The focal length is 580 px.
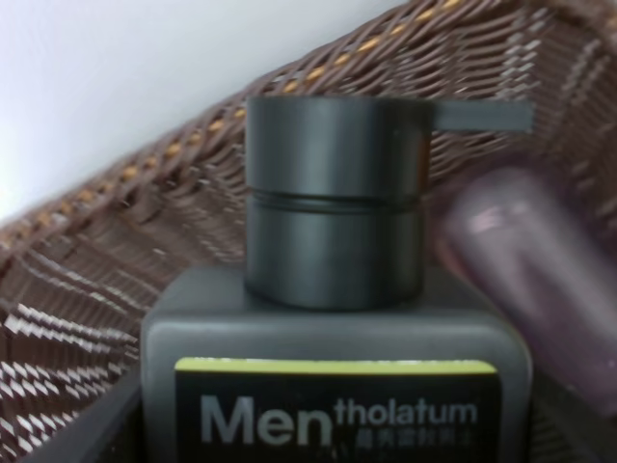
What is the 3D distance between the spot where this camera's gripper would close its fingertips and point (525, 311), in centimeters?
11.1

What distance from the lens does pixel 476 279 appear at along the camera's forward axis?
0.223 m

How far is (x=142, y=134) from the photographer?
11.93 inches

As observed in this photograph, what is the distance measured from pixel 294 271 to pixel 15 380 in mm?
216

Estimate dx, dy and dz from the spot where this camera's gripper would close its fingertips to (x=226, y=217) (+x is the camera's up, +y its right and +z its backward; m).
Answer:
(0.039, -0.044, -0.146)

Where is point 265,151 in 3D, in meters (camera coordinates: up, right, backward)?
(0.013, -0.008, -0.094)

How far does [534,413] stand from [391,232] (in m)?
0.039

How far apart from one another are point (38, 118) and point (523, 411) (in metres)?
0.265

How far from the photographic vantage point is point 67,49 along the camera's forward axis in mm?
267

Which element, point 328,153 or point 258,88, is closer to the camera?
point 328,153

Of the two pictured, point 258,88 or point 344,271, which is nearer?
point 344,271

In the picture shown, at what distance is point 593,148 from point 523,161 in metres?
0.032

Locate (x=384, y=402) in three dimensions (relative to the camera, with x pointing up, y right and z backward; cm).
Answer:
(-2.6, 1.1, -9.1)

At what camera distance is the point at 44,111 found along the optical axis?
0.282 meters

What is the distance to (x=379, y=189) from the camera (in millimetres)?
91

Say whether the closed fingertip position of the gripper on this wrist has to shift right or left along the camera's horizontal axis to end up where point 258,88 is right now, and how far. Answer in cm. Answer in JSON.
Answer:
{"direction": "left", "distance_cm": 2.5}

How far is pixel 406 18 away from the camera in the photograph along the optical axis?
0.723ft

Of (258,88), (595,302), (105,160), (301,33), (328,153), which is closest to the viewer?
(328,153)

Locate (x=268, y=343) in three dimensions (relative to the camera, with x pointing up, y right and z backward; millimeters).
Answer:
(-17, -7, -90)

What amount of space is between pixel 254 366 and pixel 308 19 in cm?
22.3

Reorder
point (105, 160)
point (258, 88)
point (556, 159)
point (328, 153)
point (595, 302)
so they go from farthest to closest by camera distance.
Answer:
point (105, 160) → point (556, 159) → point (258, 88) → point (595, 302) → point (328, 153)

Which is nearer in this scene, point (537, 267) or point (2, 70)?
point (537, 267)

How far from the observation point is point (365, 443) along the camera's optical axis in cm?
9.3

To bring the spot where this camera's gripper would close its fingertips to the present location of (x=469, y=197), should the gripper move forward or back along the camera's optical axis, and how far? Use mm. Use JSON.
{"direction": "forward", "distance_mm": 104}

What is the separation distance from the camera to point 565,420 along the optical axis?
0.302ft

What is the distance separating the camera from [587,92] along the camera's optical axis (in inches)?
9.07

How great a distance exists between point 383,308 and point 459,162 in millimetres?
200
